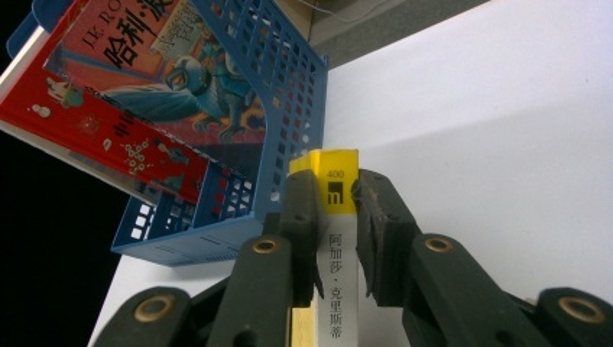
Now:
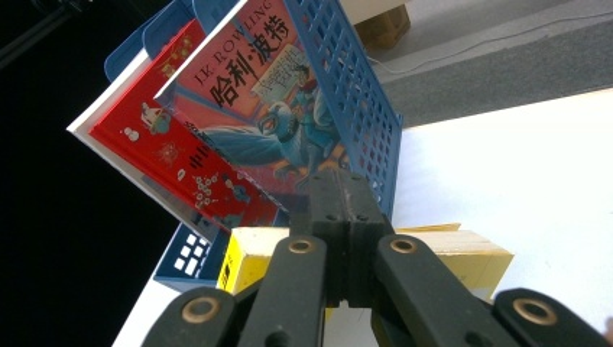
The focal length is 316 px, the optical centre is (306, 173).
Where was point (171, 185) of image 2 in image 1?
[100, 156]
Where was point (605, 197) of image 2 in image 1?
[491, 95]
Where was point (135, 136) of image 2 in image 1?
[46, 112]
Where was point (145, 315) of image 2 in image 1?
[121, 289]
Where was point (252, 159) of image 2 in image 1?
[166, 116]
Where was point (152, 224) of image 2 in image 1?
hidden
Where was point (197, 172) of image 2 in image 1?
[124, 140]
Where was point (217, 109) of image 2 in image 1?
[116, 70]
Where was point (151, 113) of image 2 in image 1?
[59, 87]
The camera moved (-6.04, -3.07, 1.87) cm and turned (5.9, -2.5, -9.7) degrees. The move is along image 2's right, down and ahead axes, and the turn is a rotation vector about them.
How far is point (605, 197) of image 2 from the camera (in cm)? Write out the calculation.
Same point in image 1: (491, 95)
Lens distortion: small
Corrected for the turn = (491, 95) rotated by (-5.9, 2.5, 9.7) degrees = (515, 161)
Shift in x = 515 - 605 = -90 px
Pixels from centre = 515 - 306 = 209 px
Depth = (focal length × move right - pixels from centre × move ahead) / shift = (316 × (-6.04) - 209 × 1.87) / (-90) = (-1908.64 - 390.83) / (-90) = -2299.47 / (-90) = 25.5 cm
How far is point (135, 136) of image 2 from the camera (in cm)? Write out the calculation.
Same point in image 1: (46, 112)
Lens distortion: small
Corrected for the turn = (46, 112) rotated by (-5.9, 2.5, 9.7) degrees = (84, 107)
Shift in x = 84 - 135 = -51 px
Pixels from centre = 84 - 306 = -222 px
Depth = (focal length × move right - pixels from centre × move ahead) / shift = (316 × (-6.04) - (-222) × 1.87) / (-51) = (-1908.64 - (-415.14)) / (-51) = -1493.5 / (-51) = 29.3 cm
